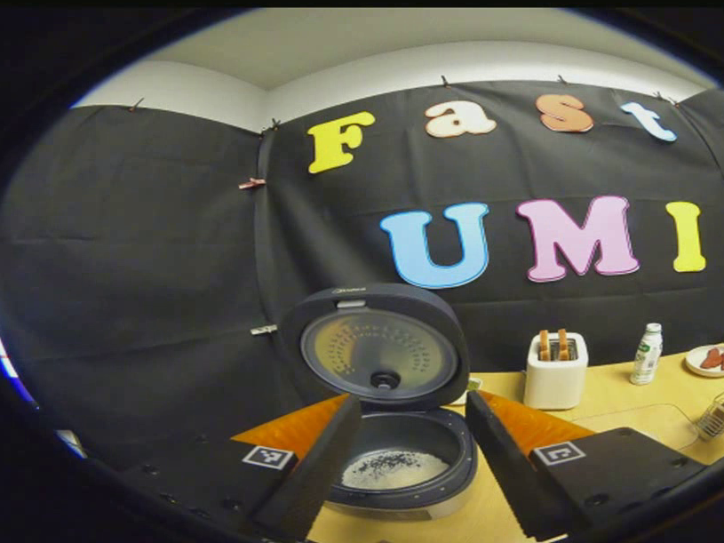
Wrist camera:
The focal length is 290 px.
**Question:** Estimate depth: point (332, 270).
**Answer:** About 0.995 meters

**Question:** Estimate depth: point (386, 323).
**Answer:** About 0.334 meters

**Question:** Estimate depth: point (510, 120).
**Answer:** About 0.671 meters

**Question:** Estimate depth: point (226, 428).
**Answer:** About 0.849 meters

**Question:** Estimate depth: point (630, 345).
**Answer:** About 0.538 meters

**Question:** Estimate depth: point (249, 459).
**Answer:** About 0.068 meters

